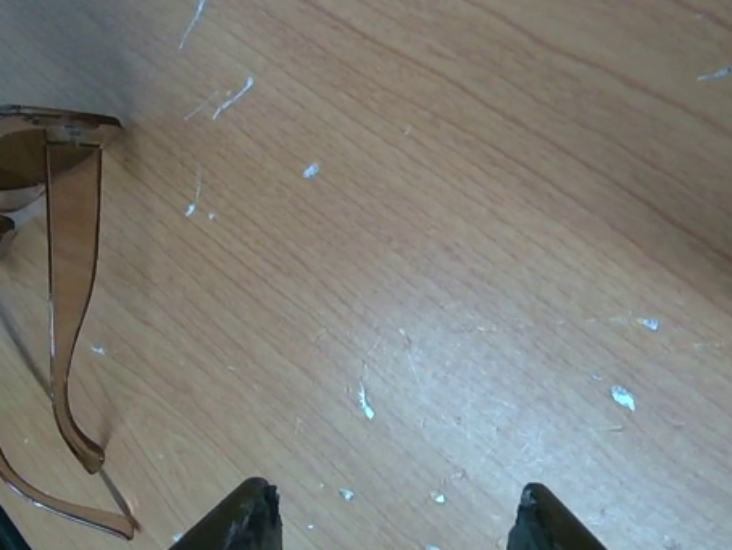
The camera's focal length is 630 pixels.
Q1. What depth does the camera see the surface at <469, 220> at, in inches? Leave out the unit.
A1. 6.2

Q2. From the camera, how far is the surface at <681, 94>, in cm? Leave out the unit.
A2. 12.7

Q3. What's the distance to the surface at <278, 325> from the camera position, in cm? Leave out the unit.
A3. 19.9

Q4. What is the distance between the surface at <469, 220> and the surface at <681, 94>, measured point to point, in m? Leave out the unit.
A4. 0.054

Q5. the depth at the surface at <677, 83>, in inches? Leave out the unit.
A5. 5.0

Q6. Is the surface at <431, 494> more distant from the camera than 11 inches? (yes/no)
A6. No.

